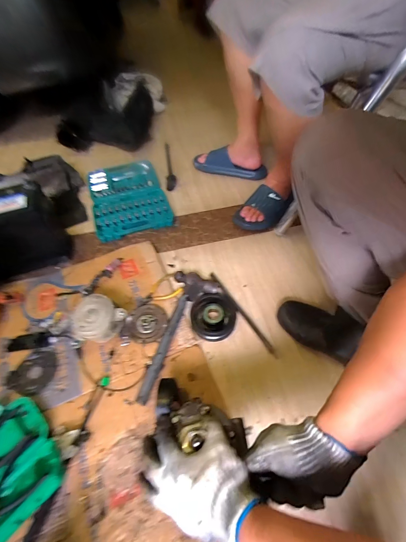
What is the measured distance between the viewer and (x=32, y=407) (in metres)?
0.539

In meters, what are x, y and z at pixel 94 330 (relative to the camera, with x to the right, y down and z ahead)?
(-0.238, 0.130, 0.583)

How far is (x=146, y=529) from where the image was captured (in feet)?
1.428

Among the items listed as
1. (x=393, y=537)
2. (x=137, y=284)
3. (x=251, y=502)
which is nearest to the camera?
(x=251, y=502)

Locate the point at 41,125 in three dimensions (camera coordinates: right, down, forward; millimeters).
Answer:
(-782, -703, 1289)

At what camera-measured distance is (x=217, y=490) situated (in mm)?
292

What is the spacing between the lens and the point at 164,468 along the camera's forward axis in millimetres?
337

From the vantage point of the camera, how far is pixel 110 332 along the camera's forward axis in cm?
60.2

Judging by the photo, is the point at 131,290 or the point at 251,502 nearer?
the point at 251,502

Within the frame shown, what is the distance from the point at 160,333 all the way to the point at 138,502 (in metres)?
0.304

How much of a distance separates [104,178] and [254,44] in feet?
2.249

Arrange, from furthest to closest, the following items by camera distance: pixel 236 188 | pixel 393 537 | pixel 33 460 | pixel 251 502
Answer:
pixel 236 188
pixel 33 460
pixel 393 537
pixel 251 502

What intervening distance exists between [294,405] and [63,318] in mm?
558

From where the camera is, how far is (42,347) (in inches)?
24.65

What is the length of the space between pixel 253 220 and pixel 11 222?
671 mm

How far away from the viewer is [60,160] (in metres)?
0.997

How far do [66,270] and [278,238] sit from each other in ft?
2.094

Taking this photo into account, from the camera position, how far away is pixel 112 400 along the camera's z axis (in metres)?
0.550

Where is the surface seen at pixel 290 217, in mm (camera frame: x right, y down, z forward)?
(266, -164, 811)

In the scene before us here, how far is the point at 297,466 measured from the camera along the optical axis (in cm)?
28.6

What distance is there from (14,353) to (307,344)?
2.166 feet

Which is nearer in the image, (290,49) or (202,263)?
(290,49)

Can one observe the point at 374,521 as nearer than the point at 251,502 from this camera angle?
No
